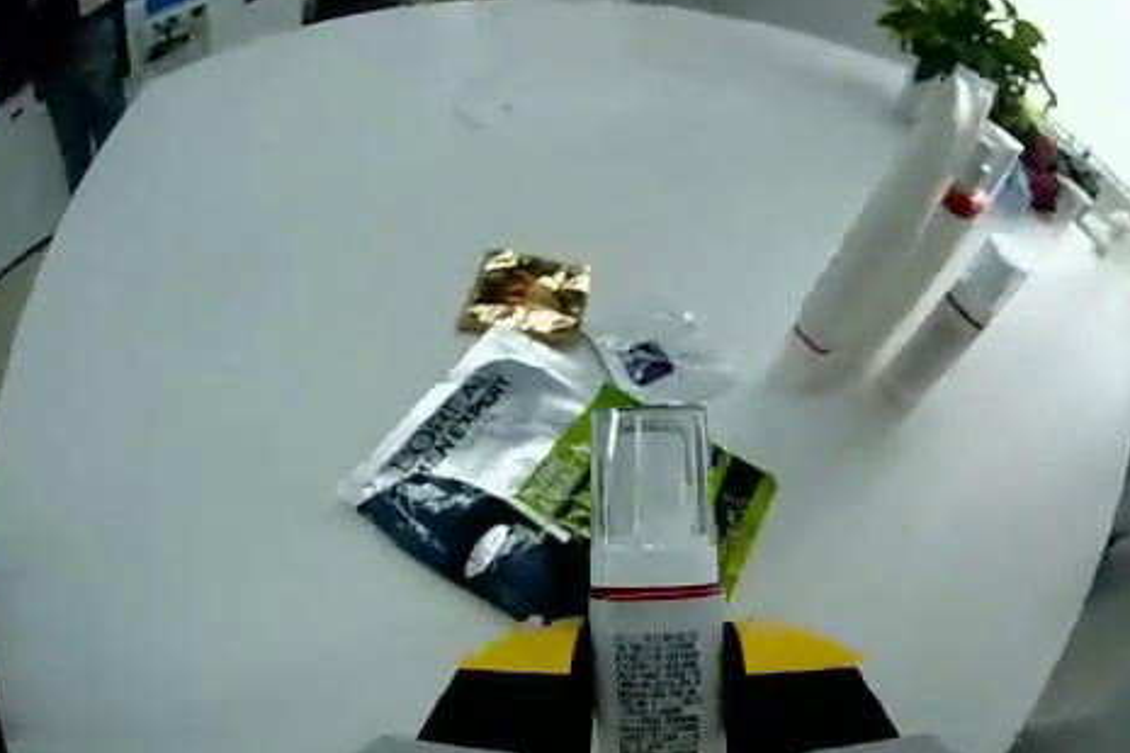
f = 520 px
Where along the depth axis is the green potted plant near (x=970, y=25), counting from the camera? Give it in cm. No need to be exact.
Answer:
Approx. 60 centimeters.
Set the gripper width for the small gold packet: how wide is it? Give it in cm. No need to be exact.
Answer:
Approx. 6 centimeters.
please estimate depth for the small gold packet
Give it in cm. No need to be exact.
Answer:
Approx. 27 centimeters.
